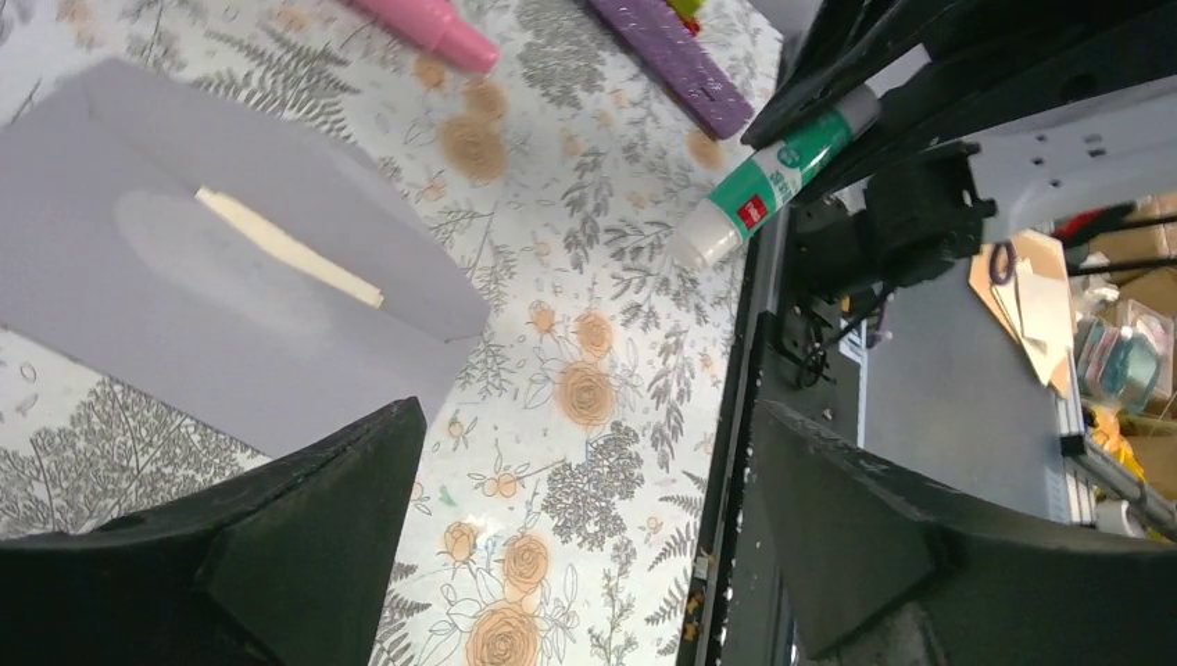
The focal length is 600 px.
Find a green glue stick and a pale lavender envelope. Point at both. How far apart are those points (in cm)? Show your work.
Green glue stick: pixel (766, 181), depth ~ 18.5 cm
Pale lavender envelope: pixel (140, 287), depth ~ 26.2 cm
Gap in the image plane ~ 25.6 cm
Depth gap = 26.2 - 18.5 = 7.7 cm
Total distance = sqrt(gap in the image plane**2 + depth gap**2) = sqrt(25.6**2 + 7.7**2) = 26.7 cm
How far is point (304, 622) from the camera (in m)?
0.09
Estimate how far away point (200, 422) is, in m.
0.26
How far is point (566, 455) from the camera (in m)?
0.35
